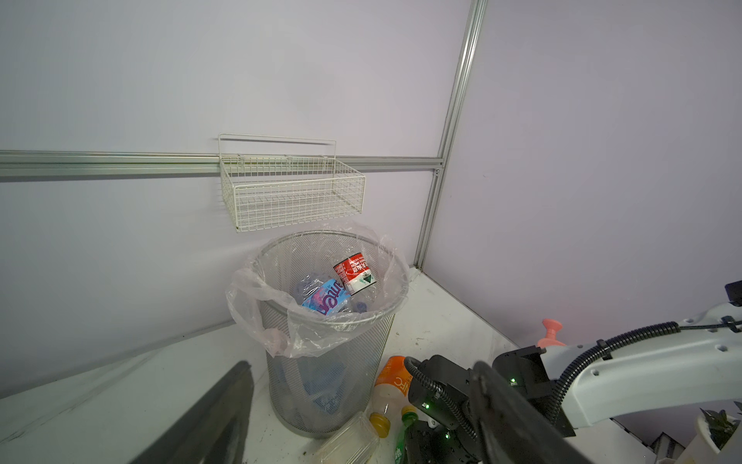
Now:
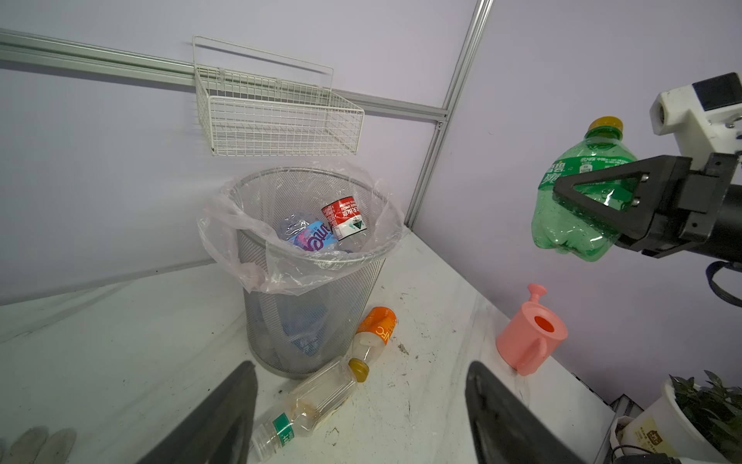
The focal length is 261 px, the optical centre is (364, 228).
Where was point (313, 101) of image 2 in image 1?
[320, 170]
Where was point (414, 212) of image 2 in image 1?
[422, 253]
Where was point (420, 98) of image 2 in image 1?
[416, 151]
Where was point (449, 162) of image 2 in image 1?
[450, 204]
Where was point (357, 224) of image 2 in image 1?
[367, 278]
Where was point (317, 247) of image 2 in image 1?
[331, 305]
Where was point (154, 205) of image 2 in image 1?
[183, 275]
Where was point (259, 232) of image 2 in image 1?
[280, 302]
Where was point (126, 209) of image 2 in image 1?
[159, 282]
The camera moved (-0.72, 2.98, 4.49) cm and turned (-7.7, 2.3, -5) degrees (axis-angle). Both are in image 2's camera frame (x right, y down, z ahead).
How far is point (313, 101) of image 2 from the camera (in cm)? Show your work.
Match in image 1: (320, 170)
Lens distortion: small, but non-square pixels can throw off triangulation
Estimated depth ≈ 58.6 cm
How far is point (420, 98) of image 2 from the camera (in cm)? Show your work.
Match in image 1: (416, 151)
Lens distortion: small, but non-square pixels can throw off triangulation
Estimated depth ≈ 77.0 cm
